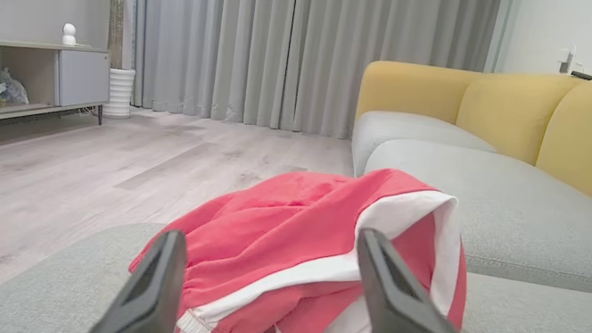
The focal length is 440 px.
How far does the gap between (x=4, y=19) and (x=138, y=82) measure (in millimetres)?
1518

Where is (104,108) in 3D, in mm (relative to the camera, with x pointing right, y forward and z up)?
(-1396, 3138, 423)

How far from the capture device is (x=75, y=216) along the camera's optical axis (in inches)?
54.82

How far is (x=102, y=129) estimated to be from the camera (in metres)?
2.772

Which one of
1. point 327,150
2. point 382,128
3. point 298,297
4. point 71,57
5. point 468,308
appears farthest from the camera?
point 327,150

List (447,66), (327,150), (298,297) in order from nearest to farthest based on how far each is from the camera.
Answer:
(298,297) → (327,150) → (447,66)

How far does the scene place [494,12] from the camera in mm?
3546

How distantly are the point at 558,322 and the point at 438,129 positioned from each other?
1.921 metres

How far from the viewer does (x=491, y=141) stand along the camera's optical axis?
2108 mm

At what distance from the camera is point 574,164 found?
1.387 meters

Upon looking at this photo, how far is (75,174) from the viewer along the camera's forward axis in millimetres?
1821

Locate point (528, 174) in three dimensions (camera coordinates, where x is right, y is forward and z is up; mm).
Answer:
(644, 1244, -25)

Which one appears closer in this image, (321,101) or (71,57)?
(71,57)

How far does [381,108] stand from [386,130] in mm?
1032

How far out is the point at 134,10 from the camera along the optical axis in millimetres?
3748

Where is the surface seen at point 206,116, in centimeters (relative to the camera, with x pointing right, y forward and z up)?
(-79.9, 388.7, 43.8)

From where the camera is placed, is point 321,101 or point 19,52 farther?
point 321,101

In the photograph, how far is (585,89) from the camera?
4.914ft

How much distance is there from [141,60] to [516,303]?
3.912m

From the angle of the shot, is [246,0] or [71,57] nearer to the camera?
[71,57]

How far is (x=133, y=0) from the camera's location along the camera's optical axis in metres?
3.710

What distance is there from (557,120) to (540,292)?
134.5cm

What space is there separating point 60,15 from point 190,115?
1287 millimetres
